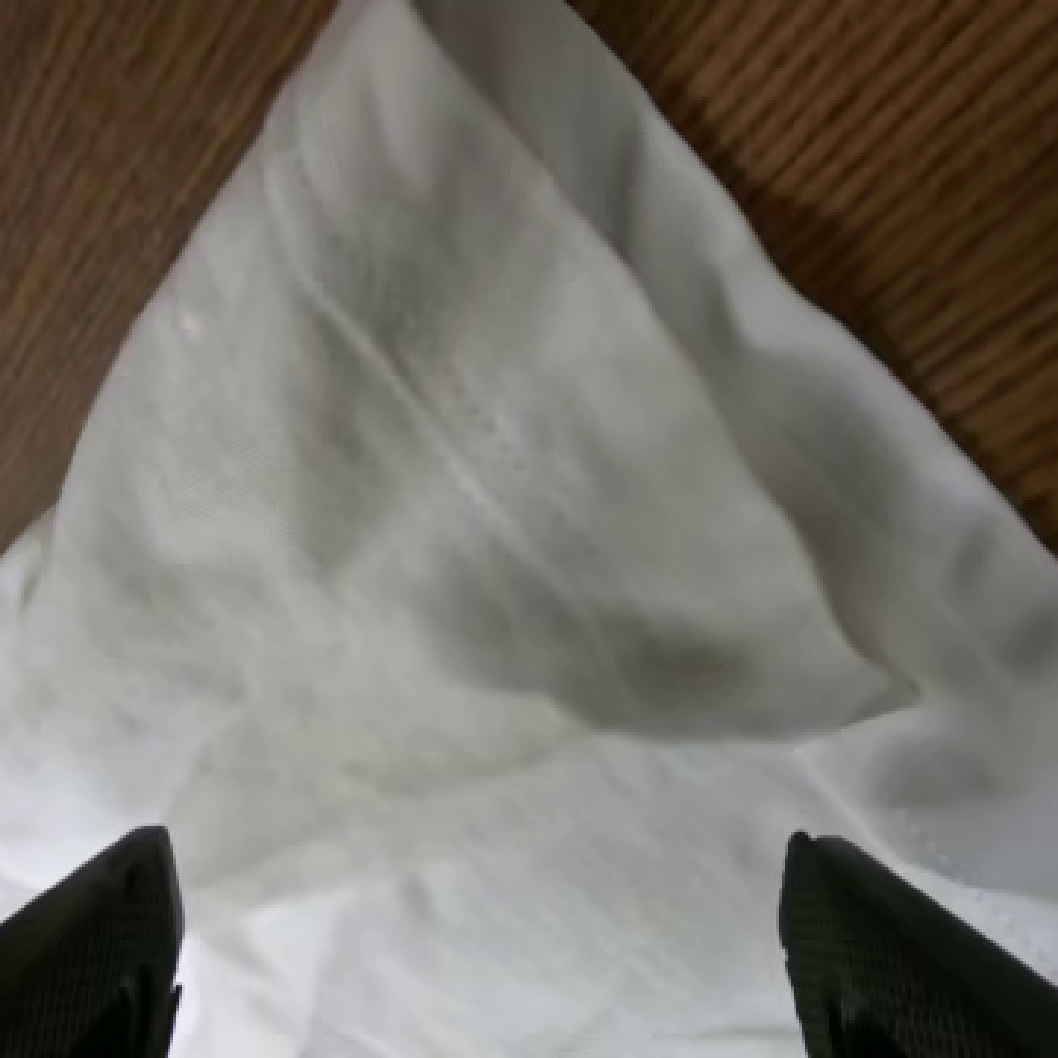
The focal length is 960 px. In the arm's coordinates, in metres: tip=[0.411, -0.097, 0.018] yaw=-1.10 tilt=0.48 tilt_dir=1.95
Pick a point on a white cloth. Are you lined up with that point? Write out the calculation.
White cloth: at (521, 598)
Where the gripper would land: (601, 739)
Error right in the image: about -0.010 m
Error up in the image: about 0.018 m
Image right, in the arm's axes = (cos(yaw), sin(yaw)) = (cos(-1.10), sin(-1.10)) = (0.454, -0.891)
Image up, in the arm's axes = (-sin(yaw), cos(yaw)) = (0.891, 0.454)
Move = error right * image right + error up * image up = -0.010 * (0.454, -0.891) + 0.018 * (0.891, 0.454) = (0.011, 0.017) m
Goal = tip + move = (0.411, -0.097) + (0.011, 0.017) = (0.422, -0.080) m
Length of the move = sqrt(0.011^2 + 0.017^2) = 0.02025 m
Lined up (within 0.02 m)? 0.02025 >= 0.02, so no
